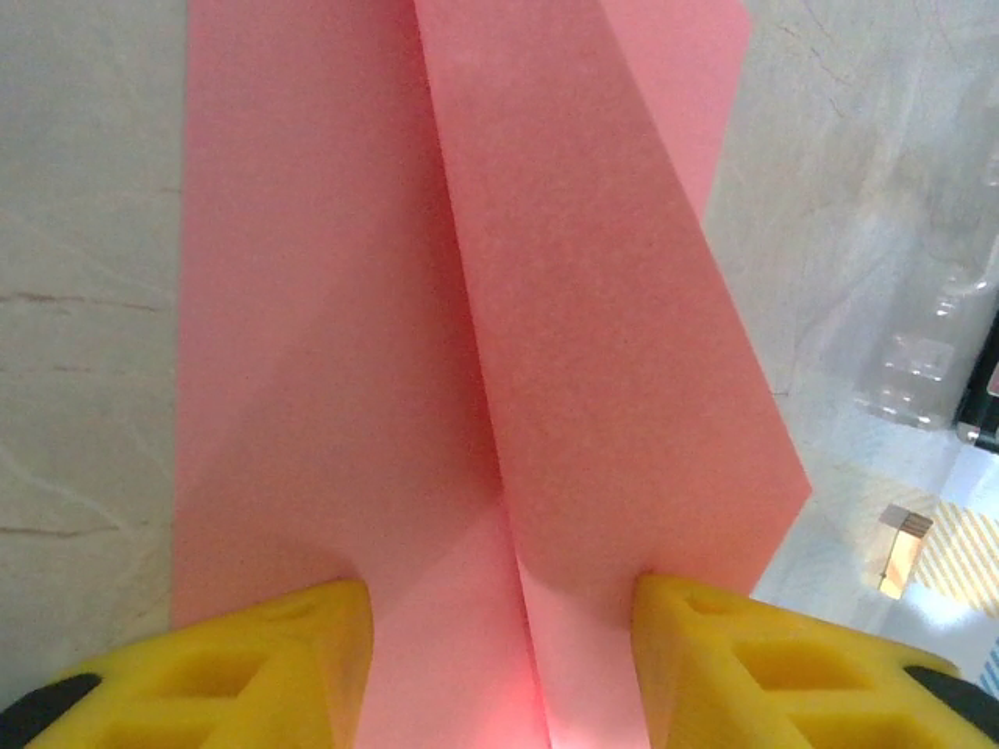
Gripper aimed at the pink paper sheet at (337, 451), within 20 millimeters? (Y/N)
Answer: N.
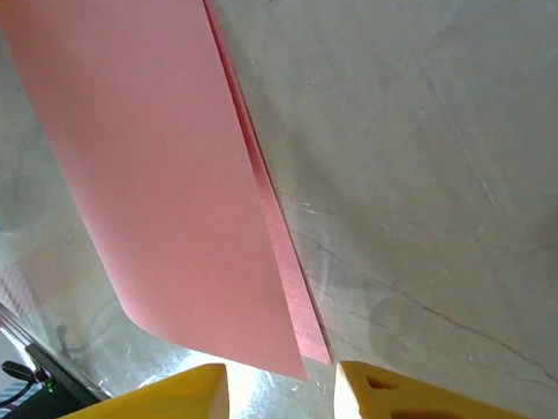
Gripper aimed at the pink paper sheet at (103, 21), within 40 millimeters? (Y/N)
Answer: N.
